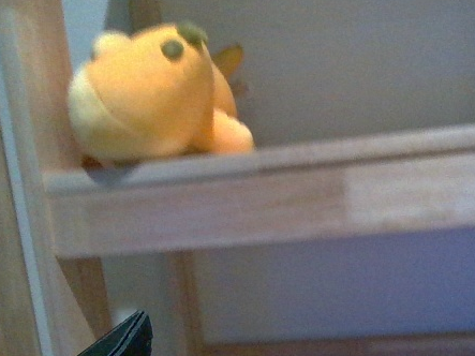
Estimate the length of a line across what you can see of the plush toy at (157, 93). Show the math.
True size: about 10.4 cm
Opposite edges: (151, 28), (163, 157)
Apparent size = sqrt((163 - 151)^2 + (157 - 28)^2) = 130 px
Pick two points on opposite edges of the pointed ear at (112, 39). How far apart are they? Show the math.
True size: about 2.8 cm
Opposite edges: (93, 47), (126, 35)
Apparent size = sqrt((126 - 93)^2 + (47 - 35)^2) = 35 px
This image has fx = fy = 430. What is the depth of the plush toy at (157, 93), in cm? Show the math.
Depth = focal length * true size / apparent size = 430 * 10.4 / 130 = 34.4 cm
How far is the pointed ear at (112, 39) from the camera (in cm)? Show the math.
Depth = focal length * true size / apparent size = 430 * 2.8 / 35 = 34.4 cm
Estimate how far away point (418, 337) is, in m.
0.630
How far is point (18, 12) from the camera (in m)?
0.326
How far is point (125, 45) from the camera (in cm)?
32.9
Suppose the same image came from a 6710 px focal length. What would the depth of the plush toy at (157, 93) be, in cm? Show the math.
Depth = focal length * true size / apparent size = 6710 * 10.4 / 130 = 536.8 cm
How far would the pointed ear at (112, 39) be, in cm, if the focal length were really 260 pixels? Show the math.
Depth = focal length * true size / apparent size = 260 * 2.8 / 35 = 20.8 cm
